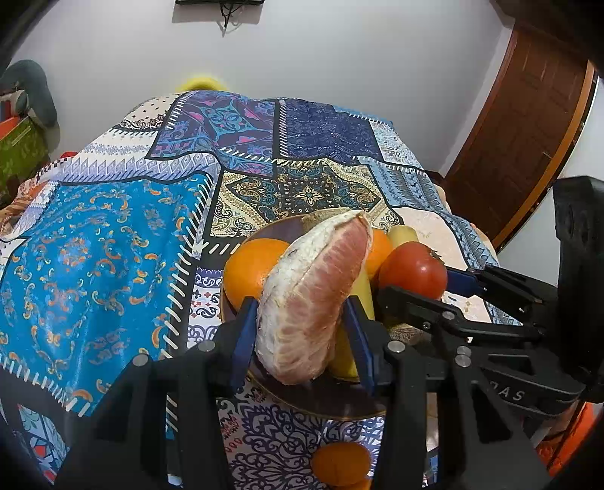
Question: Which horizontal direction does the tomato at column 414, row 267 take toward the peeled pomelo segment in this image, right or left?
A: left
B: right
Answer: A: left

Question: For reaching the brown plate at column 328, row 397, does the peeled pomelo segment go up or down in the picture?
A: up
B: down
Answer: B: down

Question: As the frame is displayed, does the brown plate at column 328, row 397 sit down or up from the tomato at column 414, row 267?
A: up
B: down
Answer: B: down

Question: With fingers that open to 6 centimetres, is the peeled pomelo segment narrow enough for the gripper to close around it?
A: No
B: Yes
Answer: B: Yes

